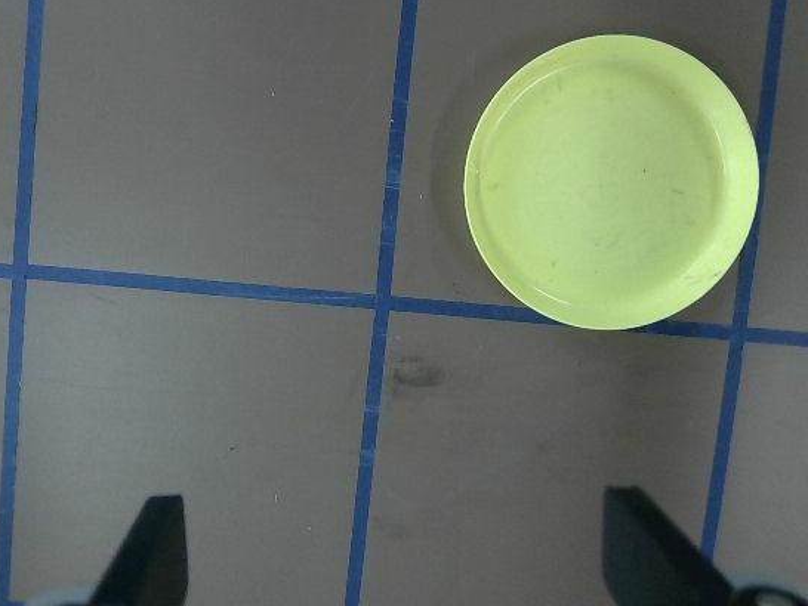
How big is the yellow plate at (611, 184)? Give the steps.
Actual size: about 18.5 cm
Opposite edges: (506, 287), (717, 77)
Size in pixels = sqrt((717 - 506)^2 + (287 - 77)^2) = 298 px
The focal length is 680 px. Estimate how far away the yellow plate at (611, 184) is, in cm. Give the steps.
Depth = focal length * actual size / size in pixels = 680 * 18.5 / 298 = 42.2 cm
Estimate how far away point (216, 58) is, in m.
0.446
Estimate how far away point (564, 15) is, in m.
0.440
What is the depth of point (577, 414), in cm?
46.1
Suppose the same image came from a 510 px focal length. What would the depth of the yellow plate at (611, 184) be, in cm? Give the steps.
Depth = focal length * actual size / size in pixels = 510 * 18.5 / 298 = 31.7 cm
